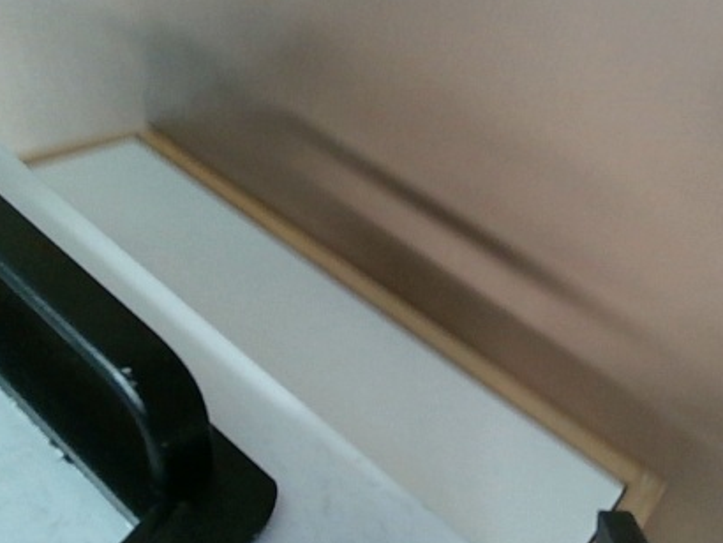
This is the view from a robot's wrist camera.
So how far away from us is pixel (279, 254) in this picture, in millimetres?
Answer: The image puts pixel (279, 254) at a depth of 338 millimetres.
Which is the far one, pixel (699, 321) or pixel (267, 288)?
Answer: When pixel (699, 321) and pixel (267, 288) are compared by camera distance, the farther is pixel (267, 288).
Please tell me the depth of pixel (186, 277) as seen from the camera. Measure in millimetres.
Answer: The image puts pixel (186, 277) at a depth of 316 millimetres.
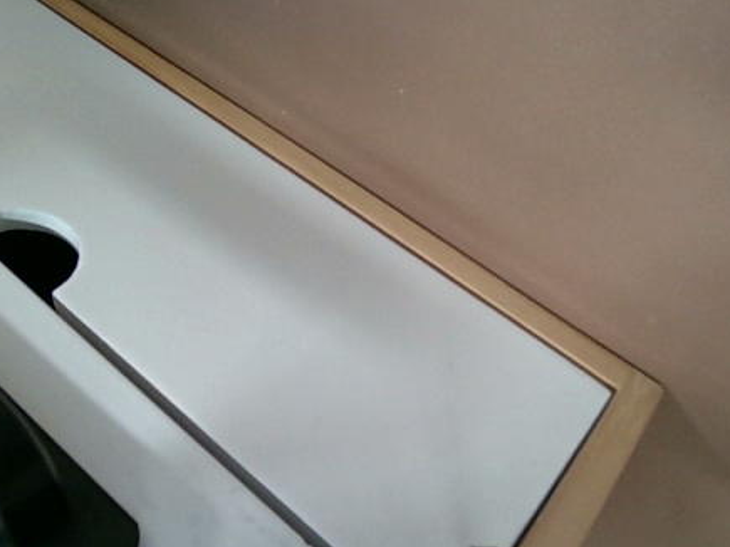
So how far away from us is pixel (242, 301) in this picture, in millimetres?
Answer: The image puts pixel (242, 301) at a depth of 191 millimetres.
Which is the far one, pixel (630, 29) or pixel (687, 341)?
Answer: When pixel (630, 29) and pixel (687, 341) are compared by camera distance, the farther is pixel (687, 341).
Please tell me the depth of pixel (645, 386) as seen from the camera. Measure in millimetres.
Answer: The image puts pixel (645, 386) at a depth of 204 millimetres.
